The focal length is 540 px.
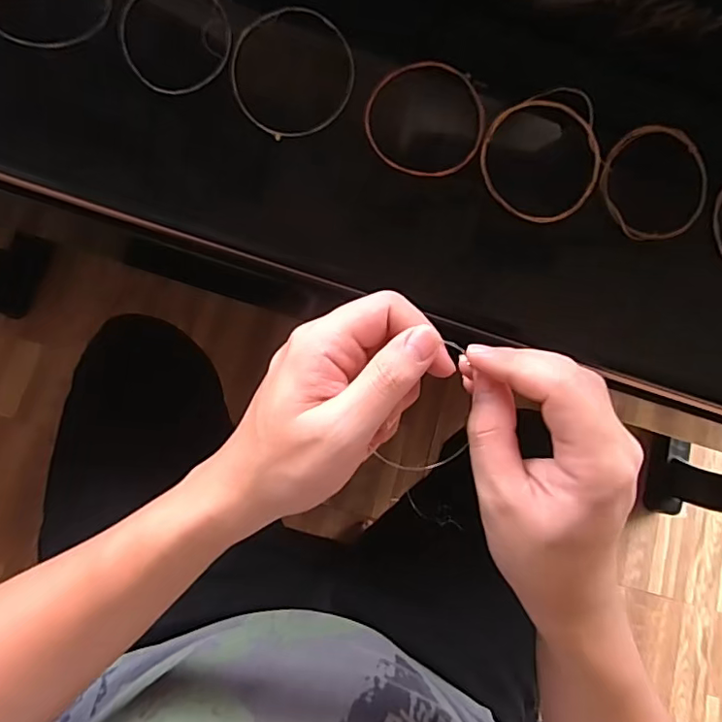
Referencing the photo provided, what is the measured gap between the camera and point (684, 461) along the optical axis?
1096 millimetres

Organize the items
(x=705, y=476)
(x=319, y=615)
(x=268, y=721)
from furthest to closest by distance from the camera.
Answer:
(x=705, y=476), (x=319, y=615), (x=268, y=721)

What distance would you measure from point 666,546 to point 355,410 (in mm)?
1177

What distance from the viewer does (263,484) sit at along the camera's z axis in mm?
226

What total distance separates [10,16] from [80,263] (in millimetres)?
817

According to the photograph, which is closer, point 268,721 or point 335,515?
point 268,721

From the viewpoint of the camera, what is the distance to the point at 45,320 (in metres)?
1.068

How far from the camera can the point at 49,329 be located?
1.070 metres

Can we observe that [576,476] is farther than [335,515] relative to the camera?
No

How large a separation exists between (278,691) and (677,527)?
3.605 feet

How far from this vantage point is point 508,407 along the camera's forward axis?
237 mm

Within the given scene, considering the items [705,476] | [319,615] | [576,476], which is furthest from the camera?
[705,476]

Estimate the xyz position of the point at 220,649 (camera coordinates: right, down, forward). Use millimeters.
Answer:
(-93, 191, 360)

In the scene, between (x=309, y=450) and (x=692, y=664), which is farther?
(x=692, y=664)

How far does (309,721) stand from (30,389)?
973 mm

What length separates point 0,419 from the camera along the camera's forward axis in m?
1.035

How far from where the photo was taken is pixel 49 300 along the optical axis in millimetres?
1065

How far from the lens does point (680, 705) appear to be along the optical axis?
1.081 m

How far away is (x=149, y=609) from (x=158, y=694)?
0.246ft

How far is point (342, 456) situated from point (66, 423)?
436 millimetres

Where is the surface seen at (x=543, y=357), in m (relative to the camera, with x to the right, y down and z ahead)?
(0.075, -0.001, 0.221)

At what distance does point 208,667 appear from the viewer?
34.0cm

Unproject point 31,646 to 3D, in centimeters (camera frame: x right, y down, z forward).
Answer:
(-14.8, 12.9, 24.5)
